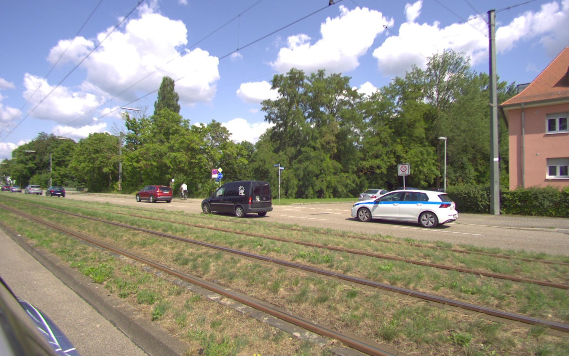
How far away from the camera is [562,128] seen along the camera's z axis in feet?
62.5

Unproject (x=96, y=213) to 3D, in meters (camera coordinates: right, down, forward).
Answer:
(-8.27, 1.60, 13.31)

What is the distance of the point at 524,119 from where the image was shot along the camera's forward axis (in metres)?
20.0

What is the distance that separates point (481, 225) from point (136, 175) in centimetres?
5422

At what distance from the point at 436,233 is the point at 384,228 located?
171cm

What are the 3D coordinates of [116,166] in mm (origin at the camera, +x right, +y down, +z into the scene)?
(-30795, -1896, 55603)

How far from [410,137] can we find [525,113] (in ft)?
76.8

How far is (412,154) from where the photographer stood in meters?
41.8

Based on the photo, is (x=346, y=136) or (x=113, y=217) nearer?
(x=113, y=217)

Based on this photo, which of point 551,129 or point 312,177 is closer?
point 551,129

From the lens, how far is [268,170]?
1398 inches

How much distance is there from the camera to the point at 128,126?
1873 inches

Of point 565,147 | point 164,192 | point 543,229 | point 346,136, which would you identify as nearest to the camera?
point 543,229

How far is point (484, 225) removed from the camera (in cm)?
1225

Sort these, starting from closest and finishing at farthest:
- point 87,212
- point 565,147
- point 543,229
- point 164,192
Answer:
point 543,229
point 87,212
point 565,147
point 164,192

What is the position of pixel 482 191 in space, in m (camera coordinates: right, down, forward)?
(10.89, 0.74, 15.91)

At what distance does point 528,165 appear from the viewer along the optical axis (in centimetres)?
1983

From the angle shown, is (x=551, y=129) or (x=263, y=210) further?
(x=551, y=129)

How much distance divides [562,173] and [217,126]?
31904 mm

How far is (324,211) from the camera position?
58.9 ft

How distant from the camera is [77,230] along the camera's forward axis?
27.3 feet

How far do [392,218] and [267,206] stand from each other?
5328mm

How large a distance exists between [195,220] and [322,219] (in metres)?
5.81
